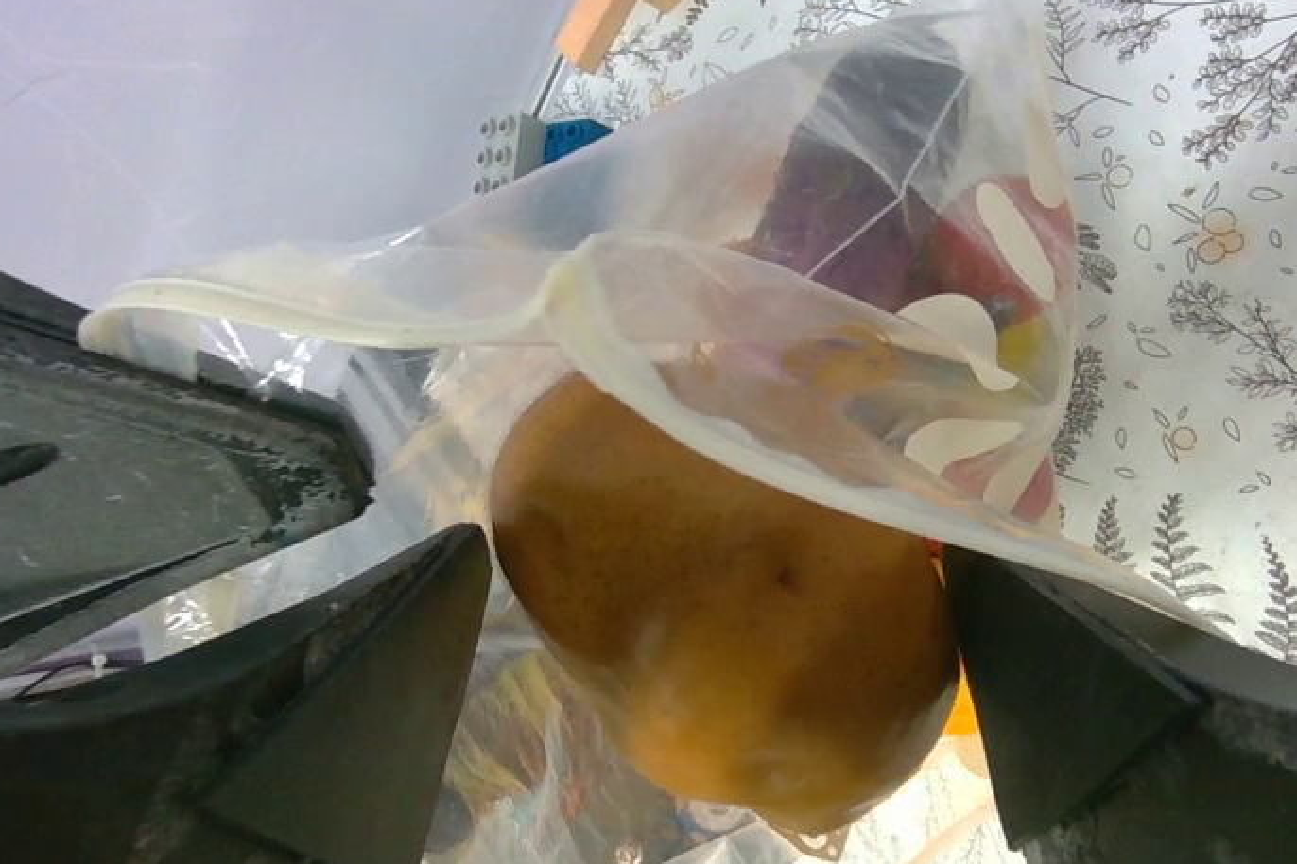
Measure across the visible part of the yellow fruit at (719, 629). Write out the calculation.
True size ≈ 7.9 cm
Edge pixels: (493, 521), (938, 734)
Apparent size = sqrt((938 - 493)^2 + (734 - 521)^2) = 493 px
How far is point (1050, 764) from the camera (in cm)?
10.3
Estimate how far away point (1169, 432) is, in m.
0.28
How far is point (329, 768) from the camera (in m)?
0.09
